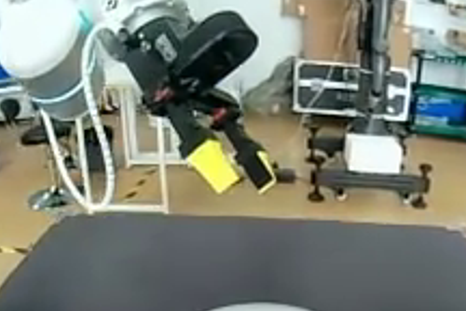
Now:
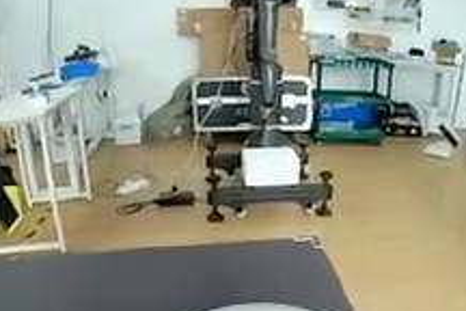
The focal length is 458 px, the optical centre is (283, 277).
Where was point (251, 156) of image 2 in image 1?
[356, 142]
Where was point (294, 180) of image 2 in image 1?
[395, 169]
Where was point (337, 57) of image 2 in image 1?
[437, 53]
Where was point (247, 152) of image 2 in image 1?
[351, 137]
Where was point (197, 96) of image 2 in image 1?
[299, 77]
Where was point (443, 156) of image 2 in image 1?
out of view
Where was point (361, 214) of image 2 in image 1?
[450, 210]
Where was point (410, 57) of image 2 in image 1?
out of view
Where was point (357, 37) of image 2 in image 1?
[456, 35]
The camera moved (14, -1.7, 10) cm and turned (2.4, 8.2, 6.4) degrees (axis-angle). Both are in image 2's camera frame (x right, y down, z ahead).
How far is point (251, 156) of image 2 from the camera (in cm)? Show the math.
Same point in image 1: (356, 142)
Lens distortion: too large to triangulate
Estimated depth ≈ 240.4 cm
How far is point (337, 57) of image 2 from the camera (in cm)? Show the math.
Same point in image 1: (437, 53)
Lens distortion: too large to triangulate
Estimated depth ≈ 363.0 cm
